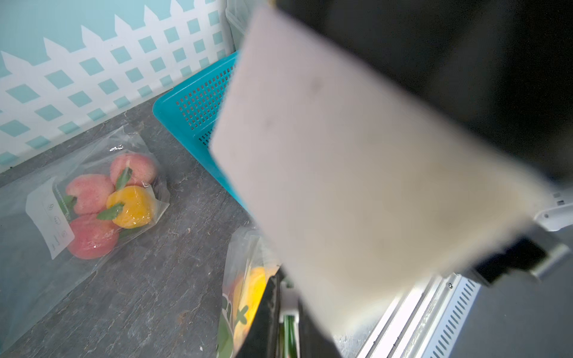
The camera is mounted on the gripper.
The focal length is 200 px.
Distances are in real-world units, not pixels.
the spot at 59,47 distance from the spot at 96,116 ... 0.154 m
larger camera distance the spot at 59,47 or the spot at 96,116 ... the spot at 96,116
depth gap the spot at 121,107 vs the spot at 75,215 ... 0.188 m
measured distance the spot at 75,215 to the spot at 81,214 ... 0.008 m
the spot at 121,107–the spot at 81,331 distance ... 0.457 m
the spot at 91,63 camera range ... 0.423 m
